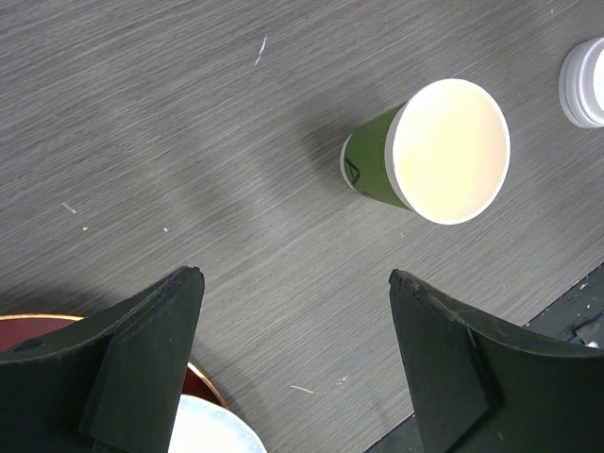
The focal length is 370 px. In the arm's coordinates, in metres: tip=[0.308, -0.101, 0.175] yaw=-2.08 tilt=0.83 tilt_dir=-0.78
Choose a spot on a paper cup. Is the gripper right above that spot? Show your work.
Paper cup: pixel (430, 158)
Spot straight below the gripper: (239, 234)
Offset right in the picture: about 0.117 m
Offset up in the picture: about 0.057 m
Picture right, in the arm's axes = (cos(yaw), sin(yaw)) = (cos(-2.08), sin(-2.08)) = (-0.487, -0.873)
Picture up, in the arm's axes = (-sin(yaw), cos(yaw)) = (0.873, -0.487)
Move = offset right * picture right + offset up * picture up = 0.117 * (-0.487, -0.873) + 0.057 * (0.873, -0.487) = (-0.007, -0.130) m
New position = tip + move = (0.308, -0.101) + (-0.007, -0.130) = (0.301, -0.231) m
Distance to move = sqrt((-0.007)^2 + (-0.130)^2) = 0.130 m
Lined up (within 0.02 m)? 0.130 >= 0.02, so no
